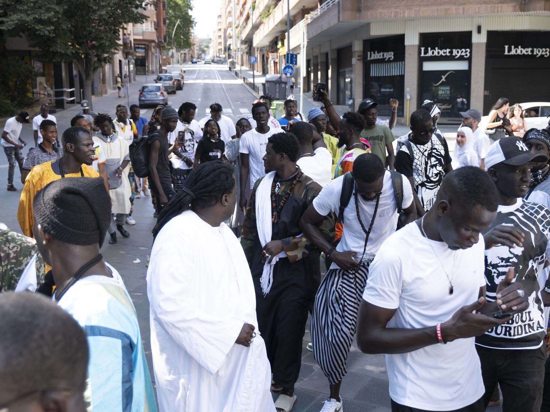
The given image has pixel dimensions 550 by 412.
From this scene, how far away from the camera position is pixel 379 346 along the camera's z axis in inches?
104

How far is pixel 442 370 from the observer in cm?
264

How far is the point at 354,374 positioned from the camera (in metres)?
5.03

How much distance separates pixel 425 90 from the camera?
2786 cm

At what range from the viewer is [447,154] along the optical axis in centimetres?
674

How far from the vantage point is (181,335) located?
9.07 feet

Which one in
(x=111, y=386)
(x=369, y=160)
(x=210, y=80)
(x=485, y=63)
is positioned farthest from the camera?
(x=210, y=80)

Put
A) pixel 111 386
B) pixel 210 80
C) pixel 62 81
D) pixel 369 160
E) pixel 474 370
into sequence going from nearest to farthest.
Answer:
pixel 111 386 → pixel 474 370 → pixel 369 160 → pixel 62 81 → pixel 210 80

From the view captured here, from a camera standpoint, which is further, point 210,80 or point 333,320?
point 210,80

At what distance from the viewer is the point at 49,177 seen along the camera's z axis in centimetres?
528

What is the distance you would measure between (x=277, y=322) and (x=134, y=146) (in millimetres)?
4874

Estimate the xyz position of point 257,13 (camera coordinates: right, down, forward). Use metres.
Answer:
(-1.93, -21.13, 65.74)

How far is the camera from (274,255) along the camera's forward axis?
440cm

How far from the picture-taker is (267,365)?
121 inches

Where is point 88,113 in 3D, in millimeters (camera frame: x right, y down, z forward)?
(-4746, -2351, 15133)

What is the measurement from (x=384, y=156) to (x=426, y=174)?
4.02 feet

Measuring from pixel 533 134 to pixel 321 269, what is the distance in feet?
10.9

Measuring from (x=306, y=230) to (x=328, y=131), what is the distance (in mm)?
6227

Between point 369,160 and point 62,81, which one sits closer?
point 369,160

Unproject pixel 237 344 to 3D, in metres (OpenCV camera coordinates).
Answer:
(-0.19, 0.68, 2.93)

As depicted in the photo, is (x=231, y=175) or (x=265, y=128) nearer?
(x=231, y=175)

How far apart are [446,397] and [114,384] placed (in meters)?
1.52

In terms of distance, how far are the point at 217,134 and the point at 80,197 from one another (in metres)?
6.99
